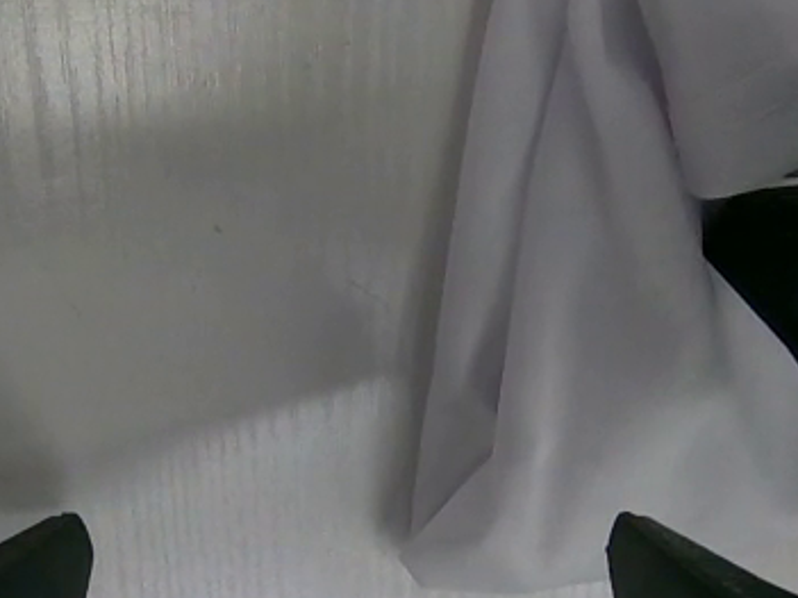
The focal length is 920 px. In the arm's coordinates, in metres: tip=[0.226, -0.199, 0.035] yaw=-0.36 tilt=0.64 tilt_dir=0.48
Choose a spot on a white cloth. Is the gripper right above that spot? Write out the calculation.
White cloth: at (705, 37)
Where the gripper would land: (260, 463)
Gap right in the picture ~ 0.075 m
Gap up in the picture ~ 0.073 m
Picture right, in the arm's axes = (cos(yaw), sin(yaw)) = (cos(-0.36), sin(-0.36)) = (0.936, -0.352)
Picture up, in the arm's axes = (-sin(yaw), cos(yaw)) = (0.352, 0.936)
Move = gap right * picture right + gap up * picture up = 0.075 * (0.936, -0.352) + 0.073 * (0.352, 0.936) = (0.096, 0.042) m
Target = tip + move = (0.226, -0.199) + (0.096, 0.042) = (0.322, -0.157) m
Distance to move = sqrt(0.096**2 + 0.042**2) = 0.105 m
Lined up (within 0.02 m)? 0.105 >= 0.02, so no
